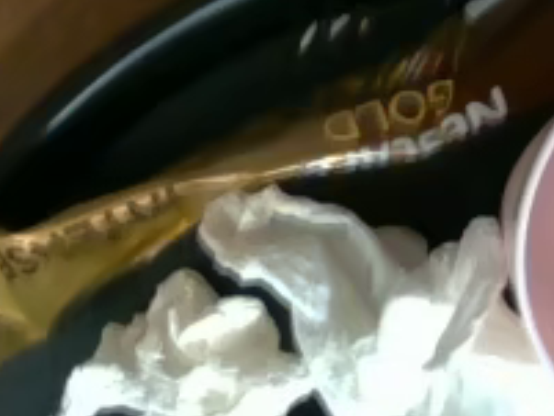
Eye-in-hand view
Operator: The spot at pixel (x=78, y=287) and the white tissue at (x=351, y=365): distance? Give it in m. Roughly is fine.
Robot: 0.07 m
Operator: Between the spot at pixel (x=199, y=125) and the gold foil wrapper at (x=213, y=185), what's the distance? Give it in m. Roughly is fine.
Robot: 0.04 m
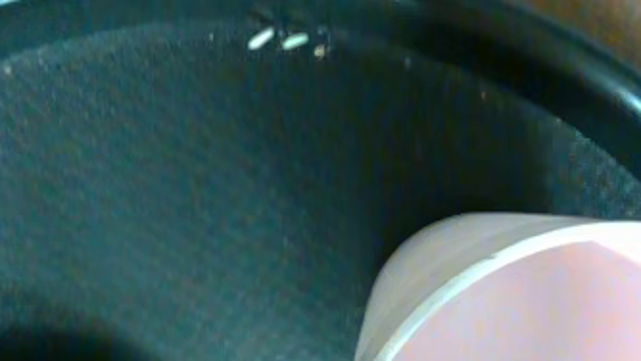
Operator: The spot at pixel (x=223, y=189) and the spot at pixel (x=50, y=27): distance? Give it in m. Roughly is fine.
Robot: 0.06 m
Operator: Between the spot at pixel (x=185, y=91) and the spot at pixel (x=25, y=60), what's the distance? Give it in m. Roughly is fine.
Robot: 0.04 m
